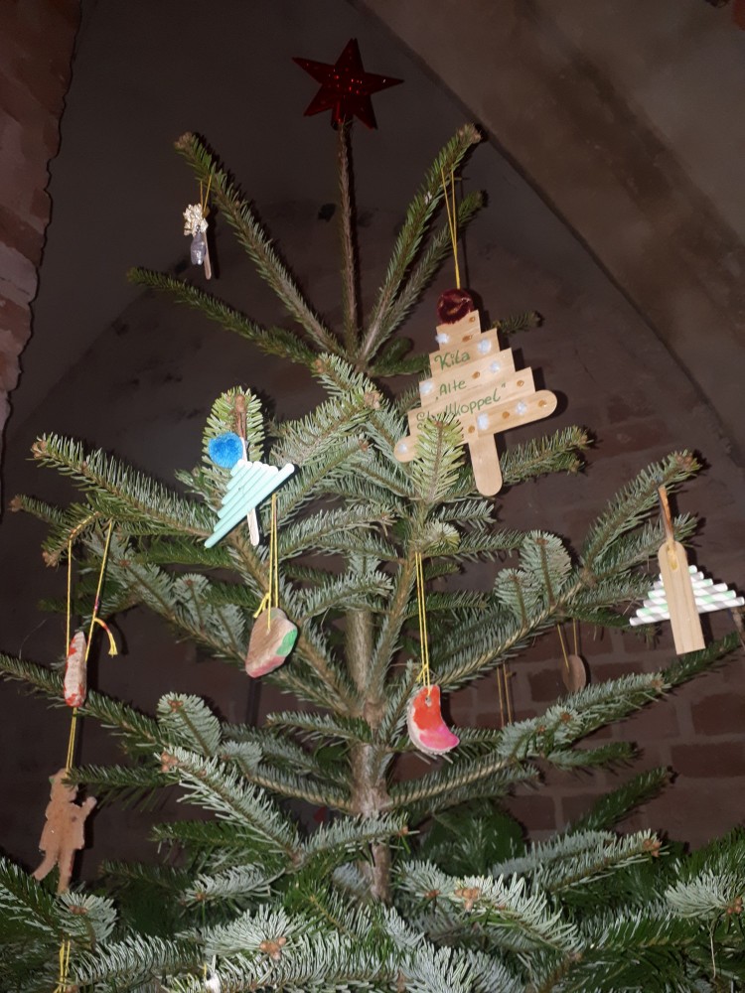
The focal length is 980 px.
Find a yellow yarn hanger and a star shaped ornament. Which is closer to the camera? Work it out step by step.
Yellow yarn hanger: at (422, 625), depth ~ 82.4 cm
Star shaped ornament: at (345, 86), depth ~ 117.9 cm
Comparison: 82.4 < 117.9
Closer to the camera: yellow yarn hanger
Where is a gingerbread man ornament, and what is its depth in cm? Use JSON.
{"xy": [63, 830], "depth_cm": 84.3}
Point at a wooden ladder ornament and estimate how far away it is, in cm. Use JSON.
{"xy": [477, 396], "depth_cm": 80.0}
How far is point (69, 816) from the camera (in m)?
0.848
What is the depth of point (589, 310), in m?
1.496
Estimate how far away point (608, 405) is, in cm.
145.2
